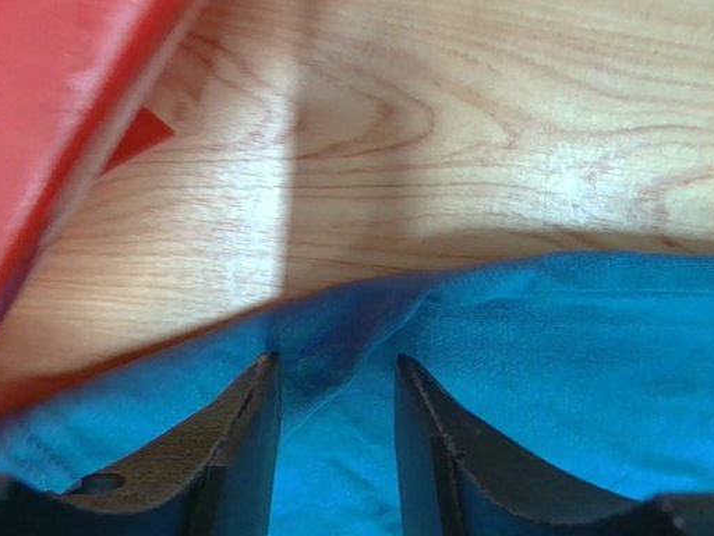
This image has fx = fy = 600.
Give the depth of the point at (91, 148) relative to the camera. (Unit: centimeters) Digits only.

6.5

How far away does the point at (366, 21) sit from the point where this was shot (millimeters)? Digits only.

128

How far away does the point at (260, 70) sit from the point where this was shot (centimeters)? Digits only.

13.3

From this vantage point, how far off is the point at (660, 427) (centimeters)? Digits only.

15.3

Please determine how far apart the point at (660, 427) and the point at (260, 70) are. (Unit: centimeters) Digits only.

13.1

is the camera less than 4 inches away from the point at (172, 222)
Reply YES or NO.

NO

